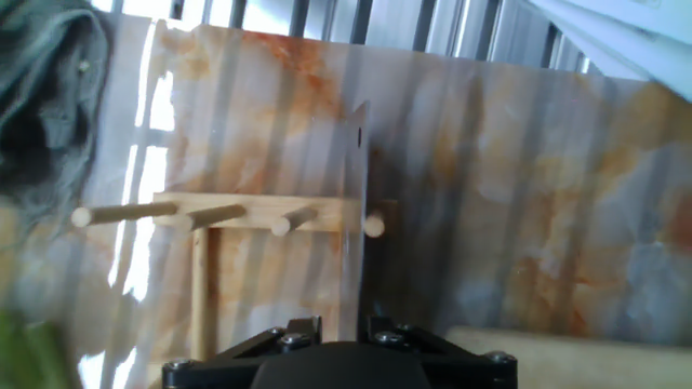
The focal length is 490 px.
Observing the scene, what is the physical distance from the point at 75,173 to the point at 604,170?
0.342 metres

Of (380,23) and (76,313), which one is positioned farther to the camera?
(76,313)

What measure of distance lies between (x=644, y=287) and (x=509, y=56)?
168 millimetres

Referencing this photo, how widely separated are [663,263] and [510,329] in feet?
0.336

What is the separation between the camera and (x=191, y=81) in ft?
1.052

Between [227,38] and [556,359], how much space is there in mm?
287

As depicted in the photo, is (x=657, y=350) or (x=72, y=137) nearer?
(x=657, y=350)

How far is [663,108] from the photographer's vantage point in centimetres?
30.1

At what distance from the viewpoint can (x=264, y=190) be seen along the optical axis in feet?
1.054

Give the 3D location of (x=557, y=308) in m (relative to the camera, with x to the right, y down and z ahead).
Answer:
(0.132, 0.075, 0.312)

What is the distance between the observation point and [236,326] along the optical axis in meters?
0.327

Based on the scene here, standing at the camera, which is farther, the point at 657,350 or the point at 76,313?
the point at 76,313

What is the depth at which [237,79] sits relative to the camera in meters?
0.319

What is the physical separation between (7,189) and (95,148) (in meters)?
0.060

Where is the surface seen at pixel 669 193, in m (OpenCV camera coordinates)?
(0.198, 0.002, 0.304)

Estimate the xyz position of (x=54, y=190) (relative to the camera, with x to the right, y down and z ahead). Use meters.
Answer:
(-0.196, 0.000, 0.326)

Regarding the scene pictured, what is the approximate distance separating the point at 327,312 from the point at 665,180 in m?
0.228

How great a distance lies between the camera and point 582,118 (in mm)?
305

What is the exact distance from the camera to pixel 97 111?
1.068 feet

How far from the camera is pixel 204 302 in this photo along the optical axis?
327mm

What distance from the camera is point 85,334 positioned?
0.335 m
